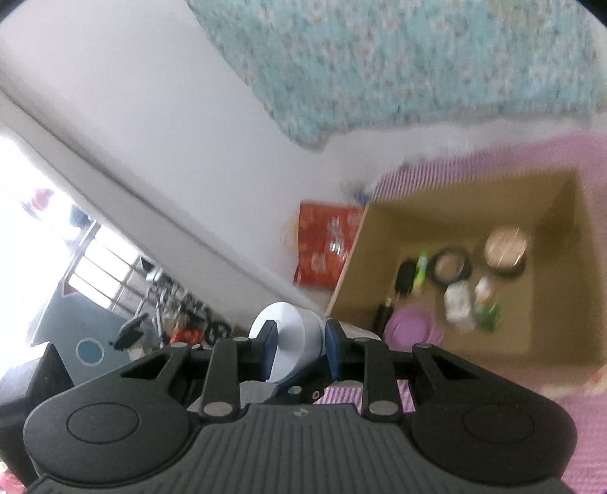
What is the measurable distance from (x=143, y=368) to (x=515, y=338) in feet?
1.211

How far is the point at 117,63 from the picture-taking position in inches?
24.72

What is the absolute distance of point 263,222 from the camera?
3.269 ft

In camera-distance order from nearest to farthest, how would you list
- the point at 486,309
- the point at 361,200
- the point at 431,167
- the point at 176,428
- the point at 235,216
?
the point at 176,428 → the point at 486,309 → the point at 431,167 → the point at 235,216 → the point at 361,200

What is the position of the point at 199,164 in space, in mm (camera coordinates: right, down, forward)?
(-332, -309, 856)

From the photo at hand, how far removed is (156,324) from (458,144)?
157.3 cm

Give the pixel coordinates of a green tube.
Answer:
(420, 272)

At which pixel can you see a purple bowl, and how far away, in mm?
(412,327), 353 mm

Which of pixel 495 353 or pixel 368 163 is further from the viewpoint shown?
pixel 368 163

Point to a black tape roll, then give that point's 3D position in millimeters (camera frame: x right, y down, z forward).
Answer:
(452, 264), at (222, 10, 372)

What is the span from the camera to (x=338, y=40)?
2.235ft

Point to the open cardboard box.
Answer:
(550, 304)

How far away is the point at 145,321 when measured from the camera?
57.55 inches

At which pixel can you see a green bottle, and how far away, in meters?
(488, 310), 0.245 meters

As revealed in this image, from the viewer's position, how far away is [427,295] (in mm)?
387

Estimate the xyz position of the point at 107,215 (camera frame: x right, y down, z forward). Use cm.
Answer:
(-63.3, -14.0, 76.3)

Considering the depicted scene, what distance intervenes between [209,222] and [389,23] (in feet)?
2.769

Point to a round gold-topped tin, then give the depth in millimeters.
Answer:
[507,249], 276 millimeters

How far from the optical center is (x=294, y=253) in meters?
1.039

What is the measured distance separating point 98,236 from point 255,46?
166.1cm

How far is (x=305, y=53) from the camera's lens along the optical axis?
761 millimetres

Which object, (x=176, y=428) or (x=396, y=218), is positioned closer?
(x=176, y=428)

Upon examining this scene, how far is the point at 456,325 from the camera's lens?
298mm
